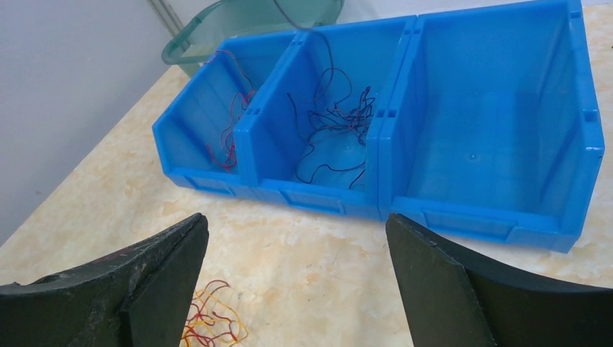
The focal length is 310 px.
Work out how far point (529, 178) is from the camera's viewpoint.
12.6 inches
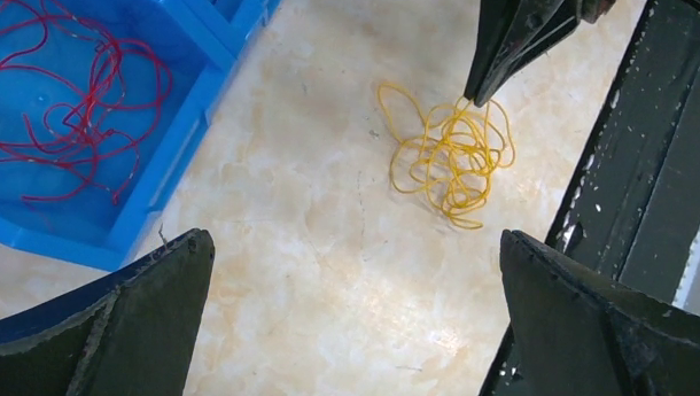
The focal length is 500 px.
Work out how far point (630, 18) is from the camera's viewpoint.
17.3 inches
